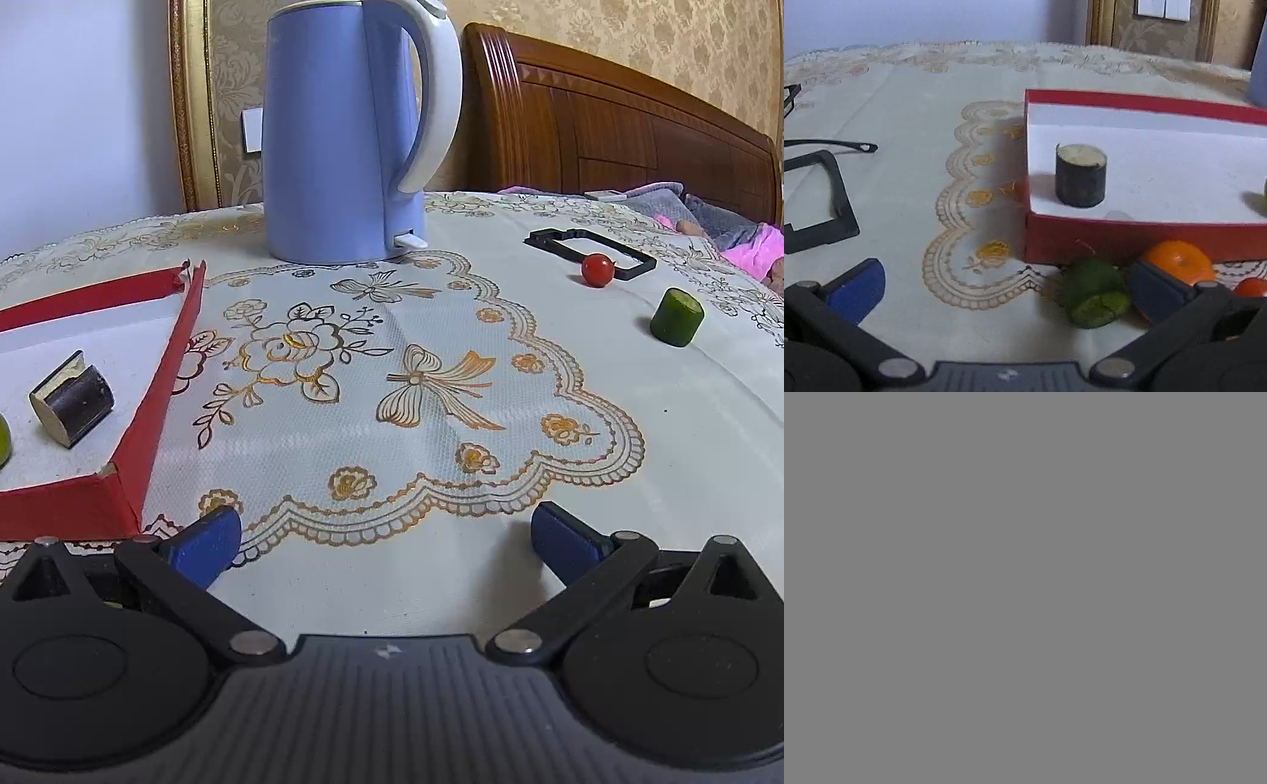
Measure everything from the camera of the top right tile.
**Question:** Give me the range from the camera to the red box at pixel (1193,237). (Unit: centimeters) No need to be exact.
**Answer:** 18 cm

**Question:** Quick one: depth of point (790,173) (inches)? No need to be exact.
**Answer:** 10 in

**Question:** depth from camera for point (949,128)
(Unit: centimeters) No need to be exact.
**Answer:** 33 cm

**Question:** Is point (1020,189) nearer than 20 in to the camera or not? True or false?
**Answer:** True

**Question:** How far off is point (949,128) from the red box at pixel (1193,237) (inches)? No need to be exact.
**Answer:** 9 in

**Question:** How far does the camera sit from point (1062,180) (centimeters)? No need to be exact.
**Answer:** 23 cm

